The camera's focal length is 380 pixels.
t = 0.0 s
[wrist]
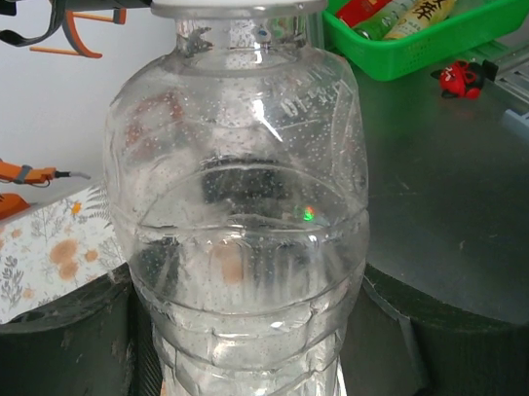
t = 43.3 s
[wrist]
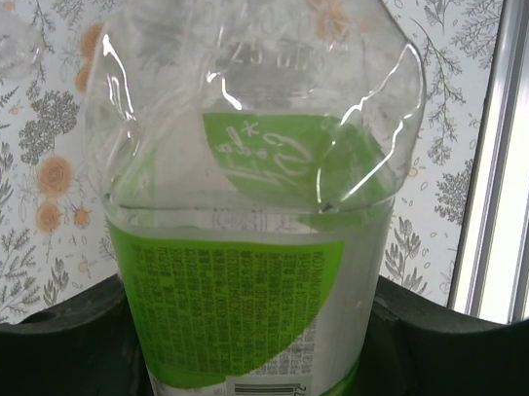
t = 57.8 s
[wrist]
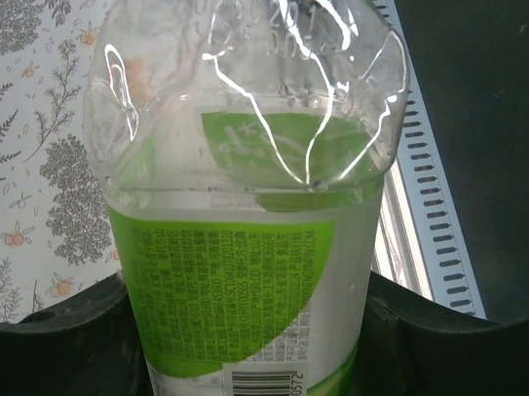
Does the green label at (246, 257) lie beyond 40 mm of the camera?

yep

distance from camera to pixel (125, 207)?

Looks like 62 mm.

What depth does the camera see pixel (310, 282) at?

Approximately 64 mm.

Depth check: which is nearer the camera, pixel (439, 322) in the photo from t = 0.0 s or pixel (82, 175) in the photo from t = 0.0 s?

Pretty sure it's pixel (439, 322) in the photo from t = 0.0 s.

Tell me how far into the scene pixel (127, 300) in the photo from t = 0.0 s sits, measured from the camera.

Close to 91 mm.

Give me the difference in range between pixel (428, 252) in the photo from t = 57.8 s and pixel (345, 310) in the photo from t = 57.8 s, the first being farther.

by 268 mm

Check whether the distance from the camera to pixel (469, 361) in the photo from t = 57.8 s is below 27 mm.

nope

